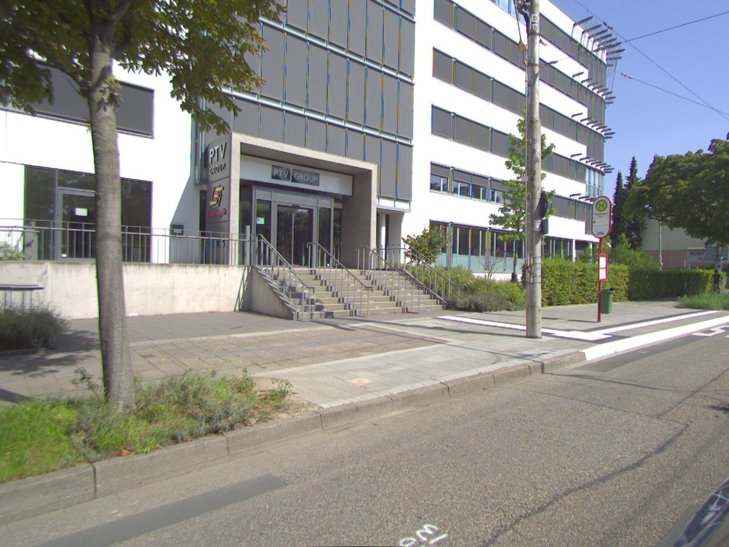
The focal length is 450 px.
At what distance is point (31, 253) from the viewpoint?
13.3 metres

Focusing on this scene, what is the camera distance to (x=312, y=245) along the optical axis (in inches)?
718

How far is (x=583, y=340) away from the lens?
9.26 m

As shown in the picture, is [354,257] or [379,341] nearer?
[379,341]

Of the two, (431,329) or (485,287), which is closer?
(431,329)

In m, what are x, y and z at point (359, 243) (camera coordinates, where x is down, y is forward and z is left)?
(-1.24, 19.27, 0.21)

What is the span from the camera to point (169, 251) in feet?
52.5

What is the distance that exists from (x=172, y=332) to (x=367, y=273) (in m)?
7.90

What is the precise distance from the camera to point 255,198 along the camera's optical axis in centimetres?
1644

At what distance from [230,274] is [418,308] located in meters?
5.98

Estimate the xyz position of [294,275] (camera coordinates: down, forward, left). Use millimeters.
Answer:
(40, 13795, 2128)

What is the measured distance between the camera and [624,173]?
73502mm

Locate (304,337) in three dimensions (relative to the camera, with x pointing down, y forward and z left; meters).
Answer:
(1.21, 8.93, 1.19)

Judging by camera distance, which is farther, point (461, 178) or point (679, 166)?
point (679, 166)

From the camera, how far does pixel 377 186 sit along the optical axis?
739 inches

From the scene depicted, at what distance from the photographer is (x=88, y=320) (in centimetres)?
1013

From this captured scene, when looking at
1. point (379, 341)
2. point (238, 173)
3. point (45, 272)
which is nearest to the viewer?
point (379, 341)

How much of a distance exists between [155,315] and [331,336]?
5158 mm

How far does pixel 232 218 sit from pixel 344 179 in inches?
234

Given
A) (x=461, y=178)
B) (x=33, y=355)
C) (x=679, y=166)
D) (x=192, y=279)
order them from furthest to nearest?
(x=679, y=166)
(x=461, y=178)
(x=192, y=279)
(x=33, y=355)

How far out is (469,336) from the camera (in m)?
9.58

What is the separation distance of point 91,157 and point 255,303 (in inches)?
280

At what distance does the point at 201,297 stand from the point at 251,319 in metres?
2.34
